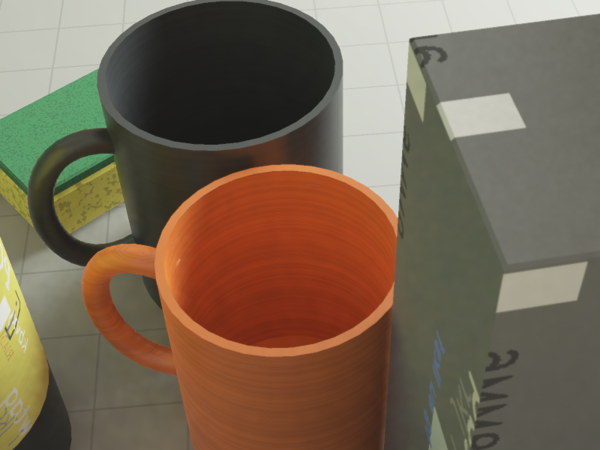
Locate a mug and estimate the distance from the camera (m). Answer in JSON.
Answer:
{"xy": [268, 292], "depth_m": 0.378}

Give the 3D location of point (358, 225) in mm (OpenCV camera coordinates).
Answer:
(20, 0, 336)

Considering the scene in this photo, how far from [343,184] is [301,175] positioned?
0.015 metres

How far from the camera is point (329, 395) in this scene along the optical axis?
298 millimetres

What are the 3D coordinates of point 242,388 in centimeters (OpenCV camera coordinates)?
(-1.7, 5.0, 29.4)

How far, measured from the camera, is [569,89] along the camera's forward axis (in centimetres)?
20.3

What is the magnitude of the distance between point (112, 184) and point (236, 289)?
11.0 centimetres

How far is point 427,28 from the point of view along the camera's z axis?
0.549 m

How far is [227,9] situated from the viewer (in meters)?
0.393

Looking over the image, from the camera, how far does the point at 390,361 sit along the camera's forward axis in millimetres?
309

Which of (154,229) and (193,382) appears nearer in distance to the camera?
(193,382)

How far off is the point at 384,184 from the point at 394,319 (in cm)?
18.2

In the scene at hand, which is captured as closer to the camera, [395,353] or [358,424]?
[395,353]

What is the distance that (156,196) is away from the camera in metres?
0.356

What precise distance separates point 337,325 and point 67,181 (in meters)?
0.138

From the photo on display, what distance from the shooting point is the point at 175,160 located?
1.100 feet

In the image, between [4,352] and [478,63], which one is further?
[4,352]

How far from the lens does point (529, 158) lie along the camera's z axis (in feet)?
0.621
